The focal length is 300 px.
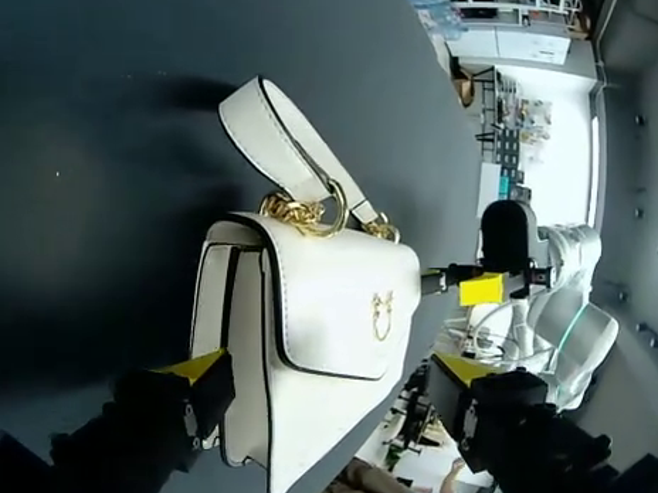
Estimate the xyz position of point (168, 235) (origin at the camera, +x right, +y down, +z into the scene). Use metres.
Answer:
(-0.070, -0.005, 0.118)

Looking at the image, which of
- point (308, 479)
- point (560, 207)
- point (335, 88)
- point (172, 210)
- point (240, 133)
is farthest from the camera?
point (560, 207)

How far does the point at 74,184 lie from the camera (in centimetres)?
7.8

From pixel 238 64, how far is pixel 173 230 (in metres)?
0.091

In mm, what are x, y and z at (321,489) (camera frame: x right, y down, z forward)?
(-10, 326, 306)

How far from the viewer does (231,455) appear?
0.120m

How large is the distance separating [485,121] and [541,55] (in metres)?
1.676

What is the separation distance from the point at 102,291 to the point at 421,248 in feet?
1.485

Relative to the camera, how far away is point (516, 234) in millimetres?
306

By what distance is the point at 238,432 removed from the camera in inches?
4.74

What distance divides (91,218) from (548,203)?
587.8cm

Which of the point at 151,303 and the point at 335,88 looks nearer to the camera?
the point at 151,303

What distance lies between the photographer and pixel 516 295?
0.920ft

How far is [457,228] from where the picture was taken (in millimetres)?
793

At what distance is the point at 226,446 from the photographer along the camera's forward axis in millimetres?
121

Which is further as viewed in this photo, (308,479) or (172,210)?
(308,479)

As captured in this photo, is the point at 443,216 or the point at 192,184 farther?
the point at 443,216

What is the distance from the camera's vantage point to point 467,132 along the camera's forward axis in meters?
0.814

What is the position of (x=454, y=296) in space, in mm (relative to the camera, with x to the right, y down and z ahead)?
(447, 177, 996)

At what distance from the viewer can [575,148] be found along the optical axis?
12.762 ft

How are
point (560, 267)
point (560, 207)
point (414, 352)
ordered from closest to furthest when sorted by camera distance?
point (560, 267), point (414, 352), point (560, 207)

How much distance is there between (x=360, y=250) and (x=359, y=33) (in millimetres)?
200

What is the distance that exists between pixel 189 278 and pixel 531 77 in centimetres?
565.0
